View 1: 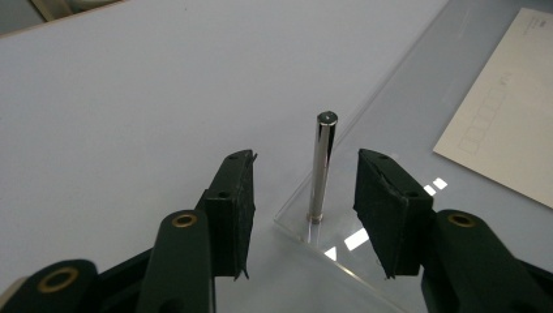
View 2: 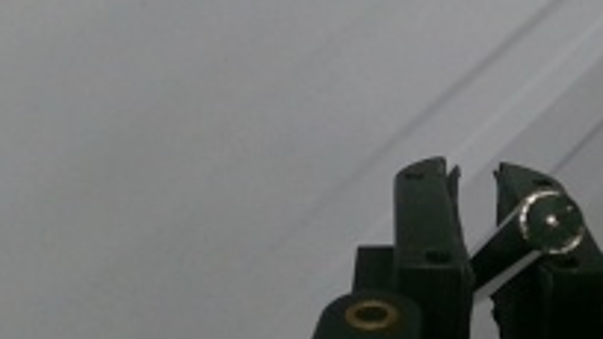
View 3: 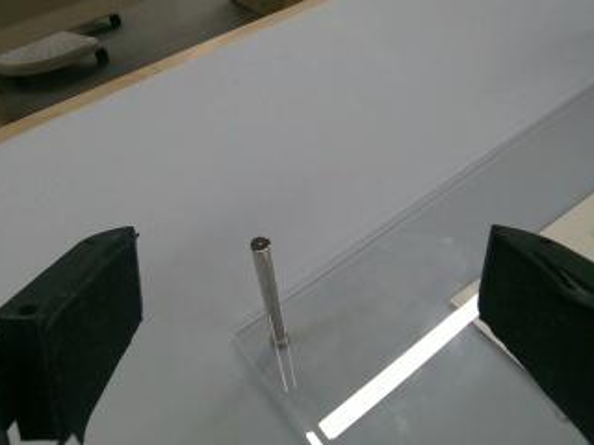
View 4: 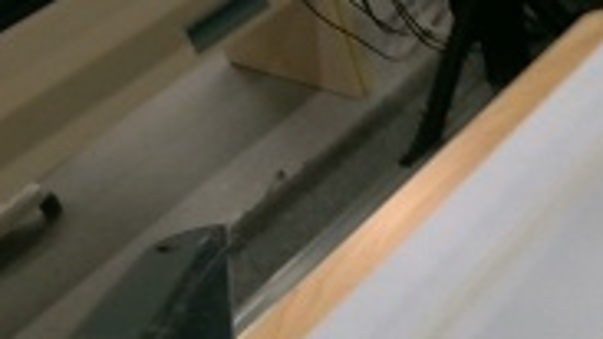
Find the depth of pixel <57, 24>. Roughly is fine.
1329 millimeters

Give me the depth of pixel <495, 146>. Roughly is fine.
560 millimeters

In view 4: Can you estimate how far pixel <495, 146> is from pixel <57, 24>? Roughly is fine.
989 millimeters

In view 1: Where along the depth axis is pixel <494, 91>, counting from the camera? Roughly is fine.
179 millimeters

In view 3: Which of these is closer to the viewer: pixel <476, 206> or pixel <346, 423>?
pixel <346, 423>

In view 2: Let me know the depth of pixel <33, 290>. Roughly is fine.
172 millimeters

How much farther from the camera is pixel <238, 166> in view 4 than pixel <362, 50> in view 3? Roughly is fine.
1444 millimeters

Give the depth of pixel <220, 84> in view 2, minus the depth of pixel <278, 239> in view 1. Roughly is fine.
53 millimeters

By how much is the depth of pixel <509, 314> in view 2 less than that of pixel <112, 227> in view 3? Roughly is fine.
134 millimeters

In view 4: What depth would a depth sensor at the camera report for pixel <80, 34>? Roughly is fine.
1358 millimeters

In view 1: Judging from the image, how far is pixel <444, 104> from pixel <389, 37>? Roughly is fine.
81 millimeters

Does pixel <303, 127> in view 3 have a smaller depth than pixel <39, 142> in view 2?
no

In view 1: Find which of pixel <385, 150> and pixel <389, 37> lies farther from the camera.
pixel <389, 37>

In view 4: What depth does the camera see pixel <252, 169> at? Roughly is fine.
1742 millimeters

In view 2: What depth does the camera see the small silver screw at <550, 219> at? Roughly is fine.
82 millimeters

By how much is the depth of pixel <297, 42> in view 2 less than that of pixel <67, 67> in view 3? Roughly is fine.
1382 millimeters

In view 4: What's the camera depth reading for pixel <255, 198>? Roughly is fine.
1642 millimeters

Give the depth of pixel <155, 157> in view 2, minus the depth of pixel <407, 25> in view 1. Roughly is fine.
-52 millimeters

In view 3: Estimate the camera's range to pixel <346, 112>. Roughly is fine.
274 millimeters

